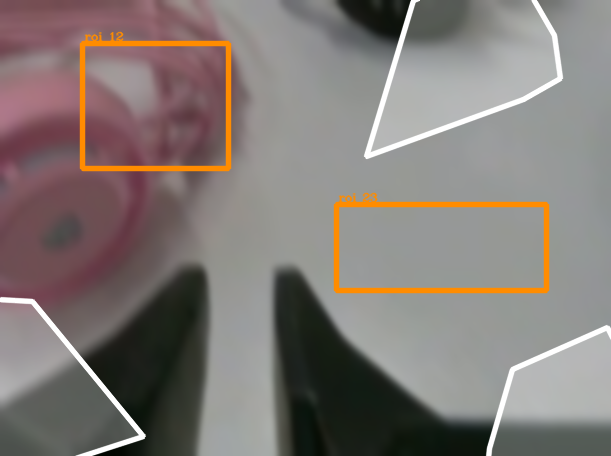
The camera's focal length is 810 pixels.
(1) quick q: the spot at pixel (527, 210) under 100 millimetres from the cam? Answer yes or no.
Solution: No.
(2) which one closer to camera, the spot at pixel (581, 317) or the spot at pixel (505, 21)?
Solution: The spot at pixel (581, 317).
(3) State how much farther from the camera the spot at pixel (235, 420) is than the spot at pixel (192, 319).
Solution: 182 millimetres.
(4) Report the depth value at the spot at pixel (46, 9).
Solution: 423 millimetres.
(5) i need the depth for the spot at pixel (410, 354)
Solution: 296 millimetres.
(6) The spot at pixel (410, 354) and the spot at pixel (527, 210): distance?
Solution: 74 millimetres.
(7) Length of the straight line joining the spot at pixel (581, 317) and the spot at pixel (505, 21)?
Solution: 156 millimetres.
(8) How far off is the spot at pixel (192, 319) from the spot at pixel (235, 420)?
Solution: 191 millimetres.
